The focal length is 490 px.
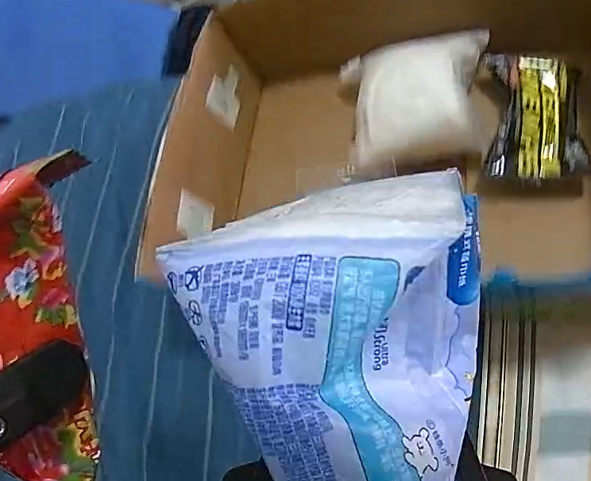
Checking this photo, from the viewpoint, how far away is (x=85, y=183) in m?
0.544

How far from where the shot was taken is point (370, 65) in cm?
37.2

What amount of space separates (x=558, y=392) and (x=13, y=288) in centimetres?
31.3

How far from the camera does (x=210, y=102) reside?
405 millimetres

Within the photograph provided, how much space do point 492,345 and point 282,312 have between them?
0.905ft

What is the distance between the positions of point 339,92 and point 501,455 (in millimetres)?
334

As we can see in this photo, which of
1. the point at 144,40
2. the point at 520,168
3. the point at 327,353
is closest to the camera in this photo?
the point at 327,353

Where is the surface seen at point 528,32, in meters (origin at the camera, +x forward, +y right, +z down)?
(0.350, 0.186, -0.180)

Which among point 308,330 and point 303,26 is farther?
point 303,26

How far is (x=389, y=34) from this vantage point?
0.393 meters

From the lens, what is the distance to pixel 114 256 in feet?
1.596

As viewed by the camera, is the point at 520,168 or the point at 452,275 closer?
the point at 452,275

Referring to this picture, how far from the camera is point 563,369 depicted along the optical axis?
11.20 inches

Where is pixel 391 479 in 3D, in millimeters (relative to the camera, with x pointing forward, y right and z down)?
(76, 16, 41)

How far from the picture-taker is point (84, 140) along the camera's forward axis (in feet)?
1.877

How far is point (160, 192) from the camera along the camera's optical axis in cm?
35.2

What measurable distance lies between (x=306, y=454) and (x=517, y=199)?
1.009ft

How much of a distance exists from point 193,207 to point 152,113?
0.712ft

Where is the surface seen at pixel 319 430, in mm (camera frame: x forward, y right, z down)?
(77, 4, 31)

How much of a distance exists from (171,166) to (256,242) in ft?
0.980

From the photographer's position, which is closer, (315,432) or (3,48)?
(315,432)

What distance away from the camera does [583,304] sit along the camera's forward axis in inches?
9.88

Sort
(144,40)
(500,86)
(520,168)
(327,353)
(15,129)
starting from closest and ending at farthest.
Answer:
1. (327,353)
2. (520,168)
3. (500,86)
4. (15,129)
5. (144,40)
